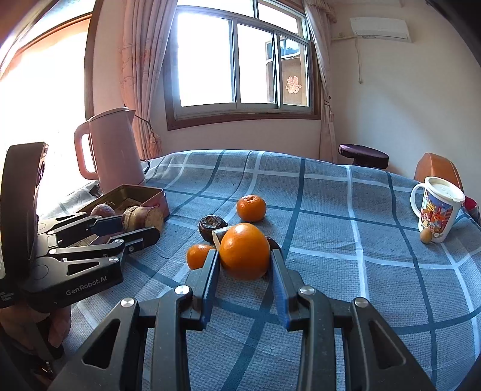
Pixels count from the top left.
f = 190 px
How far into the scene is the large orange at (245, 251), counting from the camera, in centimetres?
10.8 cm.
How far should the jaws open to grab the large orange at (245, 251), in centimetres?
3.2 cm.
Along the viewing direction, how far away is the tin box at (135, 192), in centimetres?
35.1 cm.
